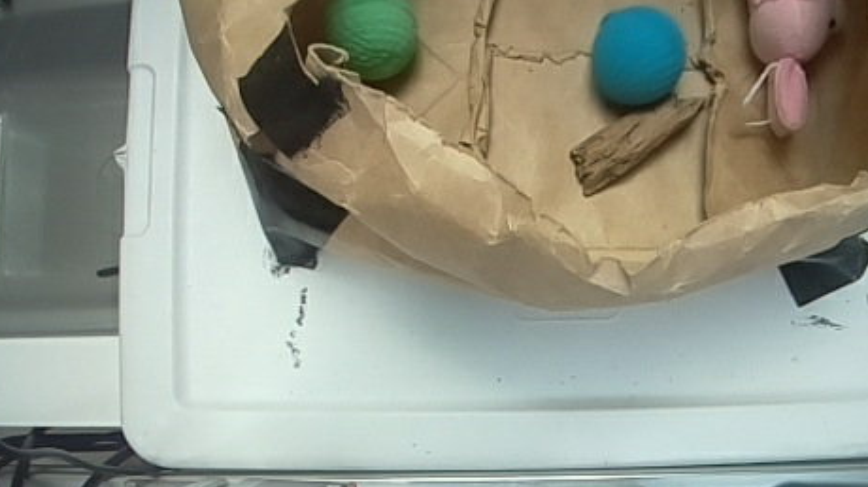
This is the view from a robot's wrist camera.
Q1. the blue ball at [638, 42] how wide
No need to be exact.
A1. 4 centimetres

